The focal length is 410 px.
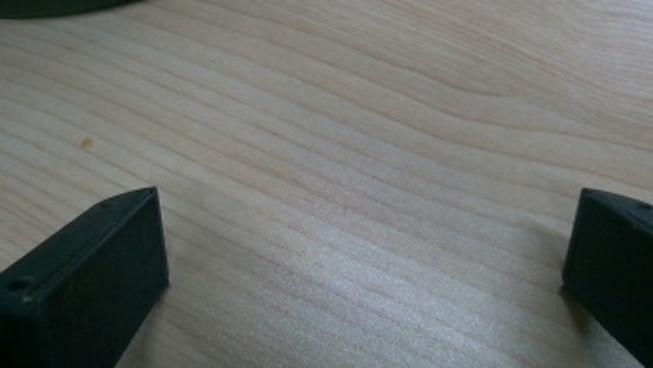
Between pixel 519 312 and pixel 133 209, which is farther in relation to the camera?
pixel 519 312

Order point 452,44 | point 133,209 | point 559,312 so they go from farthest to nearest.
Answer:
point 452,44 > point 559,312 > point 133,209

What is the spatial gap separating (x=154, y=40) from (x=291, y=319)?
0.093 metres

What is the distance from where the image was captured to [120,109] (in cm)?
11.5

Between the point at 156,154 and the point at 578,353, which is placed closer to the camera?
the point at 578,353

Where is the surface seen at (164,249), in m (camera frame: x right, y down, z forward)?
(-0.032, 0.013, 0.083)

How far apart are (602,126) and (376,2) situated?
75 millimetres

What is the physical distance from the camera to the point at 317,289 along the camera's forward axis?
0.310 feet

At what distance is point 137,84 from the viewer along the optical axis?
0.389 ft

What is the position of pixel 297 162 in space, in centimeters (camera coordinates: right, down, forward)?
(-0.8, -0.6, 10.8)

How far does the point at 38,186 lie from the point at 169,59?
4.9 centimetres

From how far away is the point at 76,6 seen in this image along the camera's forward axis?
127 mm

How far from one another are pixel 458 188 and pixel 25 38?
13.7cm

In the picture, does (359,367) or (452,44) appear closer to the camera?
(359,367)

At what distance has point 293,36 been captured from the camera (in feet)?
0.411

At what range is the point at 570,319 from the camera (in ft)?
0.300

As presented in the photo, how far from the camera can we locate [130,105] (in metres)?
0.116

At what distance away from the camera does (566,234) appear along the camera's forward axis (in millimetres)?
100

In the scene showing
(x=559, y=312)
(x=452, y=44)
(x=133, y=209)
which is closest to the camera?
(x=133, y=209)

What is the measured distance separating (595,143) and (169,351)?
0.385ft

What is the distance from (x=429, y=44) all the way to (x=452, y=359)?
87 millimetres

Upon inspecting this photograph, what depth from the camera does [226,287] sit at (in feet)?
0.311

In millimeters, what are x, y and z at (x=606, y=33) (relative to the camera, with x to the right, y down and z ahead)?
(86, -46, 125)
